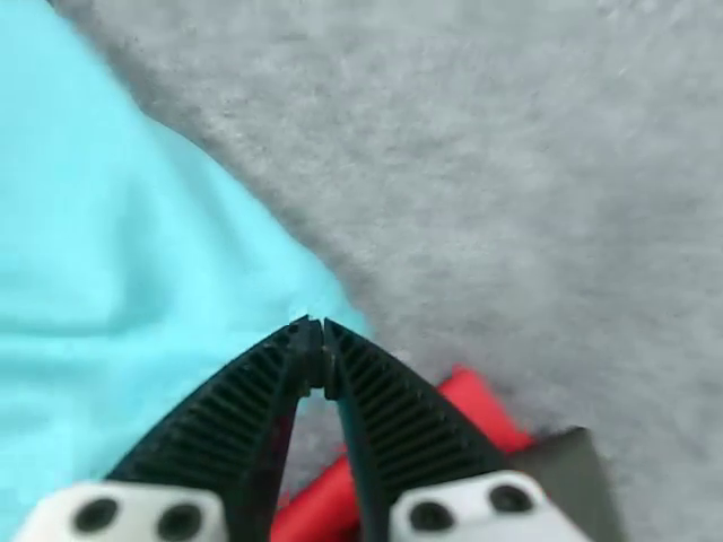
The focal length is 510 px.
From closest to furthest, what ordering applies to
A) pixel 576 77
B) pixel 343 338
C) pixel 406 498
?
pixel 406 498 < pixel 343 338 < pixel 576 77

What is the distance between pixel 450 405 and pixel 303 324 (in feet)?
0.146

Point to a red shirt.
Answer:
[475, 408]

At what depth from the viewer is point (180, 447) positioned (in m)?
0.088

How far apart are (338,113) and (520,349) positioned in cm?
10.5

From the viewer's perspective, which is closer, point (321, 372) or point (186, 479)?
point (186, 479)

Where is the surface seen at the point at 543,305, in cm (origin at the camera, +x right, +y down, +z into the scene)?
(6.7, 1.4, 18.2)

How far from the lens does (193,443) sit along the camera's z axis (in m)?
0.089

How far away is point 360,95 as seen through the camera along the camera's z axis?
158mm

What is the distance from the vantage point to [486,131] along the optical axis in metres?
0.164

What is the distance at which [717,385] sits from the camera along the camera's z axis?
19.9 centimetres

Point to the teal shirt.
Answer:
(102, 294)

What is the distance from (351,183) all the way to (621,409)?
0.135 m

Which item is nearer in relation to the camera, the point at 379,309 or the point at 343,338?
the point at 343,338

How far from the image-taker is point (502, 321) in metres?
0.183

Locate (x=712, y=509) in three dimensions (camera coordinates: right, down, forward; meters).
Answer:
(0.153, 0.105, 0.218)

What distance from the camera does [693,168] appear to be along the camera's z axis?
0.173 metres

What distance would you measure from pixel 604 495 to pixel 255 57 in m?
0.187

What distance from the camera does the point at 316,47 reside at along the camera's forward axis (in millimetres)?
154
